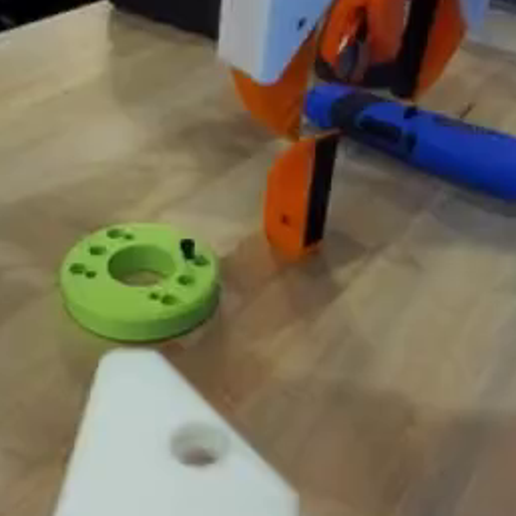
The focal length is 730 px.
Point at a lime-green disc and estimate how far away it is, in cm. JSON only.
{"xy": [141, 270], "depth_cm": 44.0}
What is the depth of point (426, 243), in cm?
50.4
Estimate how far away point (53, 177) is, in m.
0.517
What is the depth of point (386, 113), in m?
0.577
